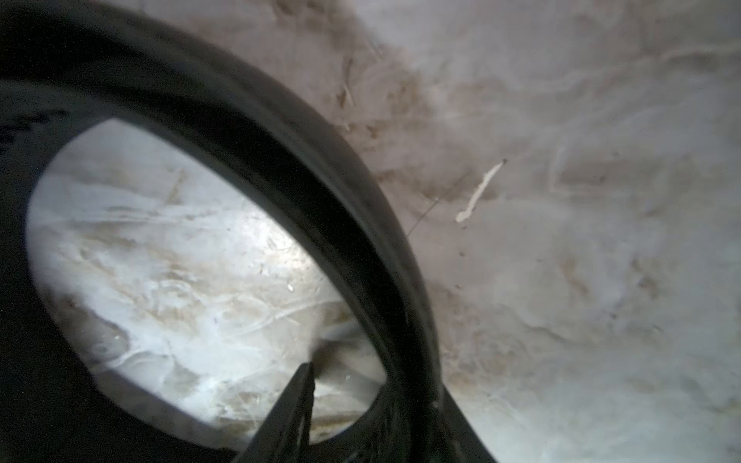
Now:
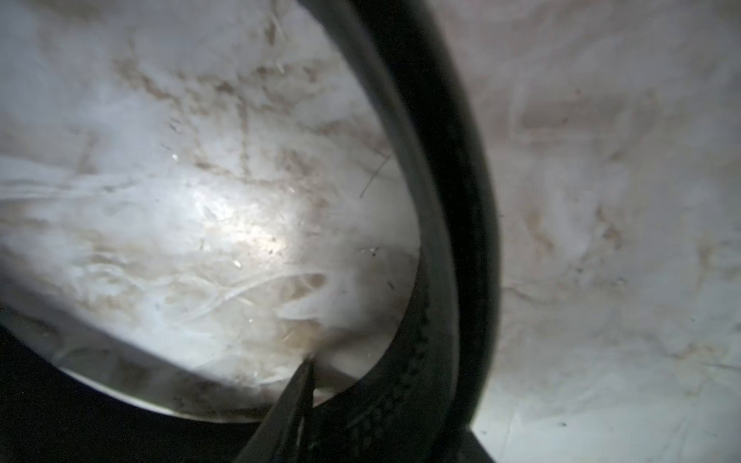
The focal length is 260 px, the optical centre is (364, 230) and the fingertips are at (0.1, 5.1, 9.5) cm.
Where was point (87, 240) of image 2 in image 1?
[165, 259]
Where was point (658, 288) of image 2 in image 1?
[697, 339]
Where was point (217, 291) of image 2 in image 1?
[269, 310]
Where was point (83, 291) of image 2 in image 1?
[154, 302]
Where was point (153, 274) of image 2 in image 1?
[216, 291]
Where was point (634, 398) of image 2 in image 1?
[669, 449]
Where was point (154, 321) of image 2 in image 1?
[211, 333]
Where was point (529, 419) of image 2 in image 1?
[557, 459]
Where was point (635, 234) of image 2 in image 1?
[672, 285]
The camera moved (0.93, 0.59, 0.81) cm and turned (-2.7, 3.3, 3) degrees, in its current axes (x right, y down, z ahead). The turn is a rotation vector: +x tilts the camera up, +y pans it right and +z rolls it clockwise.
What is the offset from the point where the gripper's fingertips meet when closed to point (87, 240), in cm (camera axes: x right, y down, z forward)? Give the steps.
Match in image 1: (165, 259)
Lens distortion: small
Without the rotation = (165, 259) rotated by (2.7, -3.3, -3) degrees = (143, 259)
Disparity in x = 143 − 87 = 56 px
Pixels from centre = 143 − 364 = -221 px
Depth = (focal length × move right − pixels from centre × move ahead) ÷ disparity = (260 × 0.93 − (-221) × 0.81) ÷ 56 = (241.8 − (-179.01)) ÷ 56 = 420.81 ÷ 56 = 7.5 cm
Right of the camera = (x − centre x) × depth ÷ focal length = (87 − 364) × 7.5 ÷ 260 = -8.0 cm
Down from the camera = (y − centre y) × depth ÷ focal length = (240 − 230) × 7.5 ÷ 260 = 0.3 cm
Offset = (right, down, depth) − fingertips = (-8.0, 0.3, 7.5) − (0.1, 5.1, 9.5) = (-8.1, -4.8, -2.0) cm
If I closed now, would that point be between the fingertips? no
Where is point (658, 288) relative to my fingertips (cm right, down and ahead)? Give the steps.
Match in image 1: (697, 339)
Lens distortion: small, but non-square pixels can throw off triangulation
Estimated depth ≈ 8.3 cm
Right of the camera ≈ 9.4 cm
Down from the camera ≈ 1.7 cm
Offset = (right, down, depth) − fingertips = (9.4, 1.7, 8.3) − (0.1, 5.1, 9.5) = (9.3, -3.4, -1.2) cm
If I closed now, would that point be between the fingertips? no
